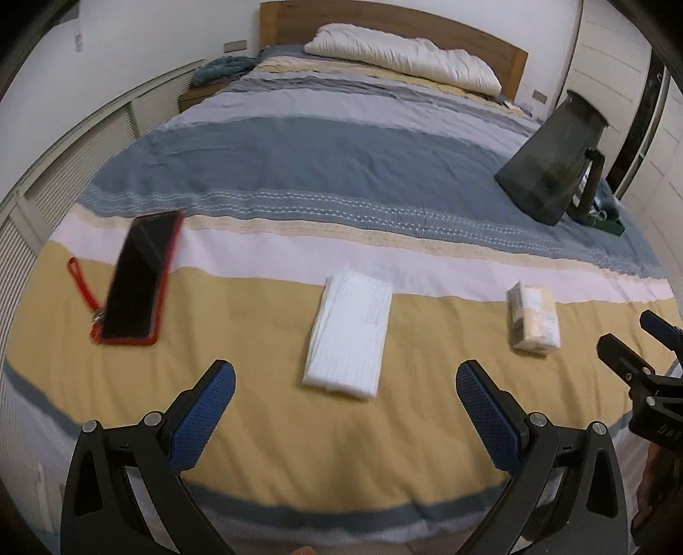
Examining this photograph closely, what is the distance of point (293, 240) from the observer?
0.796ft

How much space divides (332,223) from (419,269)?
0.318ft

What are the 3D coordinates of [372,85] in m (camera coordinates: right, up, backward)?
(0.101, 0.705, -0.727)

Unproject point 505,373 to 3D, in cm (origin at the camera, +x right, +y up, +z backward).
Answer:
(13.7, -7.2, -18.6)

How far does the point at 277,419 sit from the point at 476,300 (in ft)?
0.643

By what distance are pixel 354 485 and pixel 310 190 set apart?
0.941 ft

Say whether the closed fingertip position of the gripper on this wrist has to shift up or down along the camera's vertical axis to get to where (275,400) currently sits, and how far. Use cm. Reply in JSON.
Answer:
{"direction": "down", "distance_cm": 4.1}

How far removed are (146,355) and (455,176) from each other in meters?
0.435

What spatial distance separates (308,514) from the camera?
121 mm

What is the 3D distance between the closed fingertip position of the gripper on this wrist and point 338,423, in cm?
6.2

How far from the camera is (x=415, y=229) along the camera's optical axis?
0.884ft

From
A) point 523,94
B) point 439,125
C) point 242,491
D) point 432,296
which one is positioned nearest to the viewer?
point 242,491

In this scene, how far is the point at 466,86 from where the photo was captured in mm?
956

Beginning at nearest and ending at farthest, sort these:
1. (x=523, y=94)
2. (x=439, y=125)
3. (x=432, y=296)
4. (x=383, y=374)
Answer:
(x=383, y=374) < (x=432, y=296) < (x=439, y=125) < (x=523, y=94)

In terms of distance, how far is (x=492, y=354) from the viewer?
7.72 inches

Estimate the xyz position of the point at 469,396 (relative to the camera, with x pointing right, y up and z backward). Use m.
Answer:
(0.051, -0.044, -0.092)

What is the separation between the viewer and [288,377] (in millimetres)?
174

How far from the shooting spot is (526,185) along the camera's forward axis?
0.316 m

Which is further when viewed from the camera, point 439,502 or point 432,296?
point 432,296

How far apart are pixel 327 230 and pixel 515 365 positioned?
0.712 ft

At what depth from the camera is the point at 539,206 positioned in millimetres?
312

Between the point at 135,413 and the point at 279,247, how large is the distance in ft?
0.628

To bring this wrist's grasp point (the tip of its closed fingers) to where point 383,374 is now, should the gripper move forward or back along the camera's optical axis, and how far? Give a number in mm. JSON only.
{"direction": "forward", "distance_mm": 52}

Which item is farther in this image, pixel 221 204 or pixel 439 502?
pixel 221 204

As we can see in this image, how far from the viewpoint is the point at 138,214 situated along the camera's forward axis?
0.812 ft

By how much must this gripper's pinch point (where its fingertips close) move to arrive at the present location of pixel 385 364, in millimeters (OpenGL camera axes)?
(31, -21, -56)

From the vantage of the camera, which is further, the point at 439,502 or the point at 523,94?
the point at 523,94
